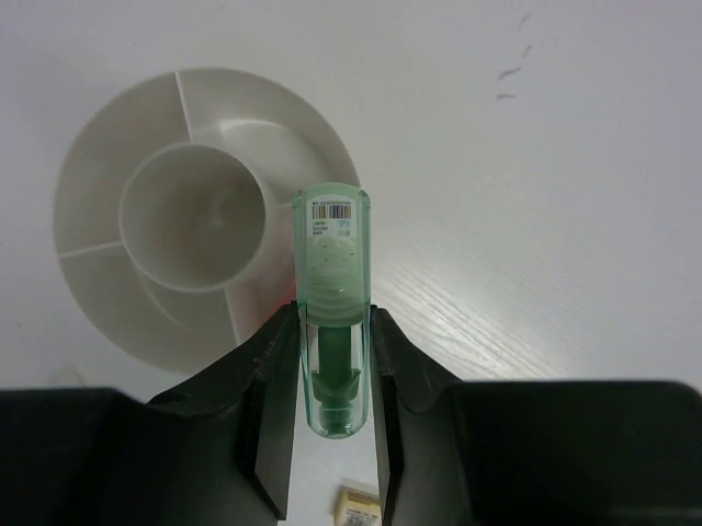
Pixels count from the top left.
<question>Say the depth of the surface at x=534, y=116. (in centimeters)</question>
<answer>30.7 cm.</answer>
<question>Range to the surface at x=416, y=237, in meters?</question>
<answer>0.302 m.</answer>
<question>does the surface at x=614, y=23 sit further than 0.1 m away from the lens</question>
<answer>Yes.</answer>
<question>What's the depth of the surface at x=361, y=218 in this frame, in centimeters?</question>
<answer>13.6 cm.</answer>
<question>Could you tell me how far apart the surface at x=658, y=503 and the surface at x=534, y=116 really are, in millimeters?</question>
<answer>323 mm.</answer>
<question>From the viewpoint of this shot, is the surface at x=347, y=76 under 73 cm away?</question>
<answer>Yes.</answer>
